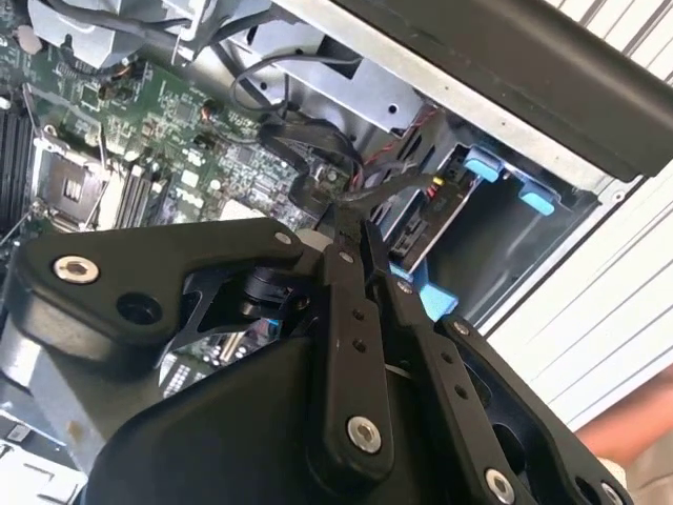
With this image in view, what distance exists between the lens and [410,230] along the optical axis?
0.722 feet

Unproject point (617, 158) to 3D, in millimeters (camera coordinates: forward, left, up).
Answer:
(171, -117, 39)

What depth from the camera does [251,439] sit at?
0.063m

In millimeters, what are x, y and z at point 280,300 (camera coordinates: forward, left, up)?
(112, 15, -13)

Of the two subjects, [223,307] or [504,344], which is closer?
[223,307]

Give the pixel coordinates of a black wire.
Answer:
(307, 196)

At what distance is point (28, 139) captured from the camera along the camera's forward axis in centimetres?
35.8

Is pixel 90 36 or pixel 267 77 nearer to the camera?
pixel 90 36

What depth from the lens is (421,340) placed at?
9.5cm

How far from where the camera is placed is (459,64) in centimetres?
16.2

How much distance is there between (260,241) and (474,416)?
0.063 m

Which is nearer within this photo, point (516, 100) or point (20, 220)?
point (516, 100)

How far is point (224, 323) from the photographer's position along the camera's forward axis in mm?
103

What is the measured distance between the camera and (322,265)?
11.6 cm

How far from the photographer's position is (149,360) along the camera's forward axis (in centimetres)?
6.9

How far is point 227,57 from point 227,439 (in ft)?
1.042

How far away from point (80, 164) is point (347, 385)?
37.9 cm

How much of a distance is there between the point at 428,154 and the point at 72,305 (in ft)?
0.670
